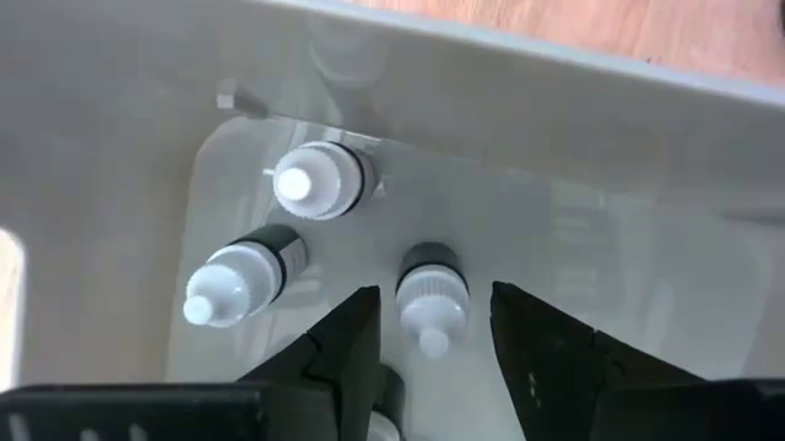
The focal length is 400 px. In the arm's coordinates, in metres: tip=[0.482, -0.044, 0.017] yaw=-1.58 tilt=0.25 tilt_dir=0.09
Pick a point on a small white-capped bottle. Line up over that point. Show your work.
Small white-capped bottle: pixel (432, 294)
Where the gripper would land: (432, 293)
Offset right in the image ≈ -0.001 m
Offset up in the image ≈ 0.007 m
Image right, in the arm's axes = (cos(yaw), sin(yaw)) = (cos(-1.58), sin(-1.58)) = (-0.009, -1.000)
Image up, in the arm's axes = (-sin(yaw), cos(yaw)) = (1.000, -0.009)
Move = offset right × image right + offset up × image up = -0.001 × (-0.009, -1.000) + 0.007 × (1.000, -0.009) = (0.007, 0.001) m
New position = tip + move = (0.482, -0.044) + (0.007, 0.001) = (0.489, -0.043) m
Length of the move = √(0.007² + 0.001²) = 0.007 m
Already lined up (within 0.02 m)? 0.007 < 0.02, so yes
